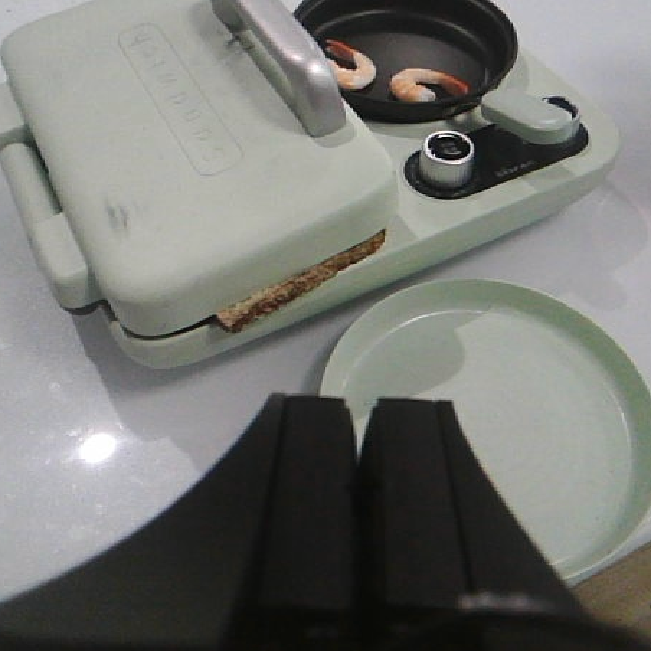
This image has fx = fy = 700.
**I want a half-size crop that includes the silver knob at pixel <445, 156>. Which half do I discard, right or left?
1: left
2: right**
1: left

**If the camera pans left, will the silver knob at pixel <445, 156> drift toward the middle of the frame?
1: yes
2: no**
2: no

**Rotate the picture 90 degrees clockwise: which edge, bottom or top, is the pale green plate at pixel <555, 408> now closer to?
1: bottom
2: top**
1: bottom

